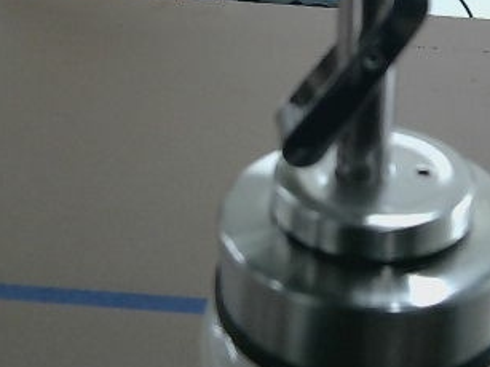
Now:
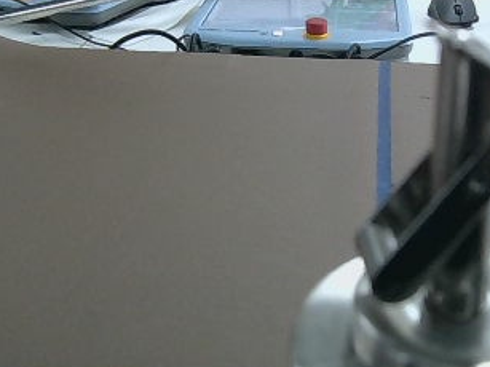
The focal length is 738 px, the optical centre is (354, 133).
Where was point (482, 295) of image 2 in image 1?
[384, 167]
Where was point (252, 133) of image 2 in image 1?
[245, 75]
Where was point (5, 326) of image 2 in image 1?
[0, 244]
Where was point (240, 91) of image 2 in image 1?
[235, 36]
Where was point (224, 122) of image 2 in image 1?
[218, 64]
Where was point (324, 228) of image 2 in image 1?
hidden
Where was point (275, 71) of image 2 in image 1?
[271, 17]
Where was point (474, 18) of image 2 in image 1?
out of view
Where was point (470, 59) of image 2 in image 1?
out of view
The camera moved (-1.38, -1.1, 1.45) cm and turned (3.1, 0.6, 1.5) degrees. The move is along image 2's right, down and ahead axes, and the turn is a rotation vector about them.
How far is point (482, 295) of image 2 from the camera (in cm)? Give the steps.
Same point in image 1: (384, 167)
Lens distortion: small
Corrected for the turn = (384, 167) rotated by (-3.1, -0.6, -1.5) degrees = (378, 206)
Parallax in x = 378 - 482 = -104 px
Pixels from centre = 378 - 354 = 24 px
Depth = (focal length × move right - pixels from centre × move ahead) / parallax = (738 × (-1.38) - 24 × 1.45) / (-104) = (-1018.44 - 34.8) / (-104) = -1053.24 / (-104) = 10.1 cm
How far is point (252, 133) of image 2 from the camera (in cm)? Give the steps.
Same point in image 1: (245, 75)
Lens distortion: small
Corrected for the turn = (245, 75) rotated by (-3.1, -0.6, -1.5) degrees = (236, 118)
Parallax in x = 236 - 252 = -16 px
Pixels from centre = 236 - 354 = -118 px
Depth = (focal length × move right - pixels from centre × move ahead) / parallax = (738 × (-1.38) - (-118) × 1.45) / (-16) = (-1018.44 - (-171.1)) / (-16) = -847.34 / (-16) = 53.0 cm
